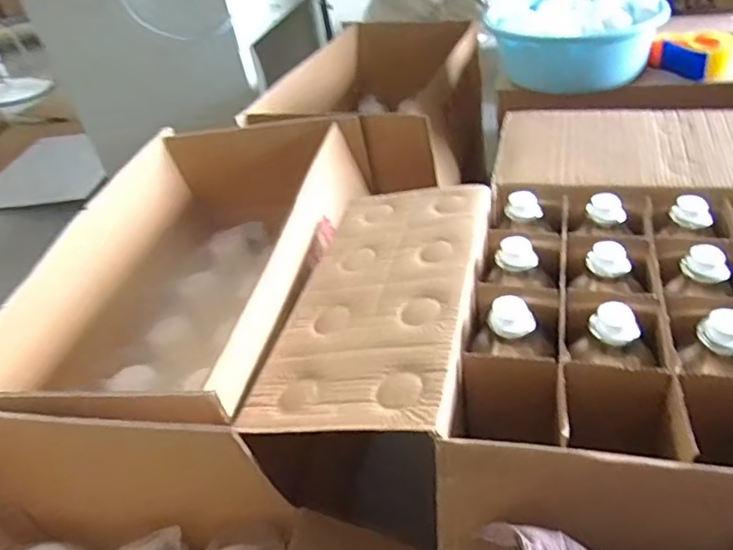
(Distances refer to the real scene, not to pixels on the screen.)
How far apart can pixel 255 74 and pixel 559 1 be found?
720 millimetres

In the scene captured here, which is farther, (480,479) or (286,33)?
(286,33)

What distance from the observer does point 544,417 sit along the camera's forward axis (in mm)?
655

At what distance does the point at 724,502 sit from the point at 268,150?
0.889m

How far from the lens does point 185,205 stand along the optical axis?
115.2cm

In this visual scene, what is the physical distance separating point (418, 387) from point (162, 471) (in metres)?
0.386

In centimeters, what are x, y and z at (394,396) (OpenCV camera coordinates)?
(3.2, 12.9, 61.6)

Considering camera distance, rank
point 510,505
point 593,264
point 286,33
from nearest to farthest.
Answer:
point 510,505 → point 593,264 → point 286,33

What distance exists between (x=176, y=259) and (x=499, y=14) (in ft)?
2.589

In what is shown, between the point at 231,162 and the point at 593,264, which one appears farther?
the point at 231,162

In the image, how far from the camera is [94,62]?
134.1 cm

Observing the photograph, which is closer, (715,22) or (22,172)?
(715,22)

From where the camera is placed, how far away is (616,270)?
0.719 meters

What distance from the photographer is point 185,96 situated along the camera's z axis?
142.5cm

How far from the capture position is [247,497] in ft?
2.496

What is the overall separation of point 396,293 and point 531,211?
9.69 inches

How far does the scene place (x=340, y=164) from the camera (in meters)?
1.084

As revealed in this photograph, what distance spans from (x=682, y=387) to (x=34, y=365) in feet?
2.720

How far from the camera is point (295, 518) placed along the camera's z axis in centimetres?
73.1

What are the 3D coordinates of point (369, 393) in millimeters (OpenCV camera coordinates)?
(6, 128, 632)

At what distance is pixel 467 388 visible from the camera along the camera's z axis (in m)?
0.686

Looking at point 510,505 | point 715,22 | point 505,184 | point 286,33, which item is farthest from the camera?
point 286,33

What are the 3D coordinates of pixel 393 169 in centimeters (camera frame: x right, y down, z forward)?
(5.7, -20.8, 113.5)
